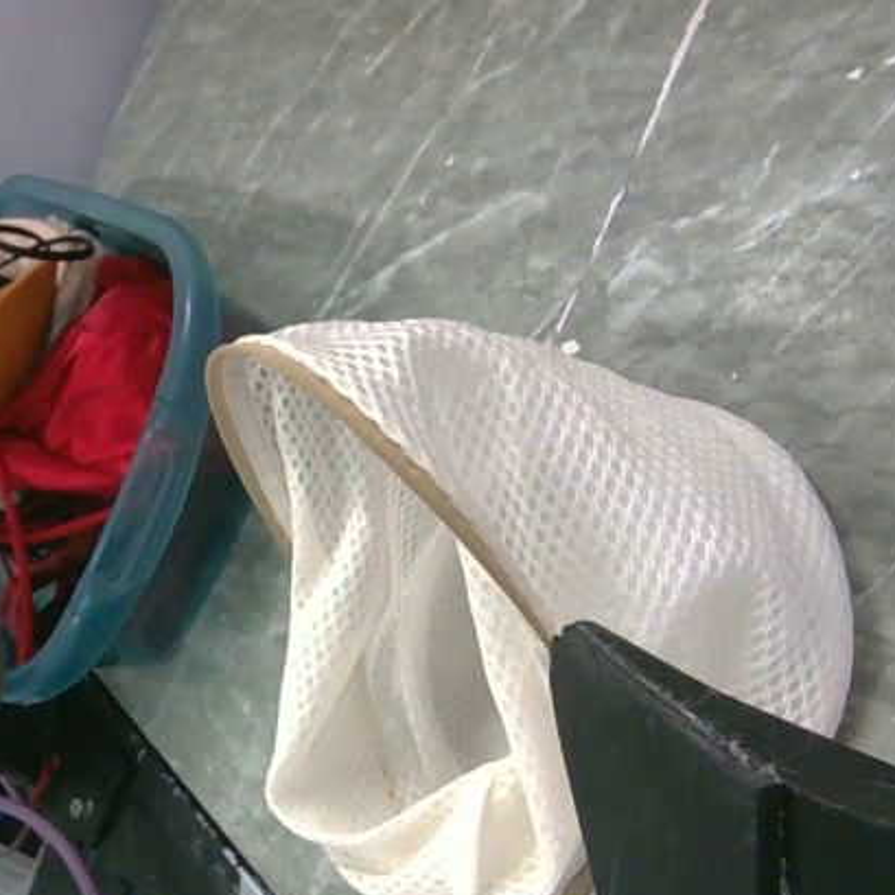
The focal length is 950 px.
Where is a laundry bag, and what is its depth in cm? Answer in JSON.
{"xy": [504, 497], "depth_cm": 23.4}
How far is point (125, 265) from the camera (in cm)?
51.0
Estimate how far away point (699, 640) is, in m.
0.238
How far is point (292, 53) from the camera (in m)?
0.556
